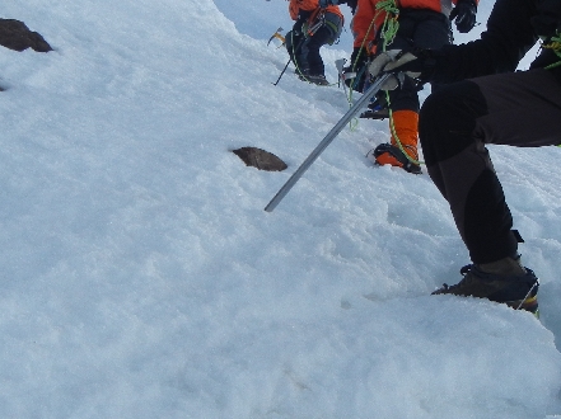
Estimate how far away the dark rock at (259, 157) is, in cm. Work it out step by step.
Edges: (232, 149), (287, 168)
True size ≈ 37.2 cm
Size in the image = sqrt((287 - 232)^2 + (168 - 149)^2) = 58 px
Focal length ≈ 600 px
Depth = focal length * true size / size in the image = 600 * 37.2 / 58 = 384.8 cm
